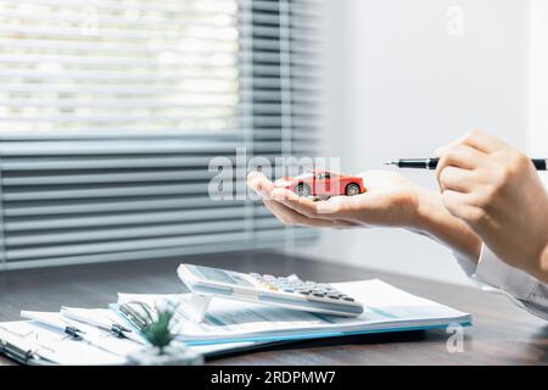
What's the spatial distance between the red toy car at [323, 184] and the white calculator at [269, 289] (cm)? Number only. 12.3
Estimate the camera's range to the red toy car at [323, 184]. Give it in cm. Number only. 107.1
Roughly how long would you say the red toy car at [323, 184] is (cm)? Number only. 7.6
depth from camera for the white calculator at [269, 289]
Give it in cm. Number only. 99.2
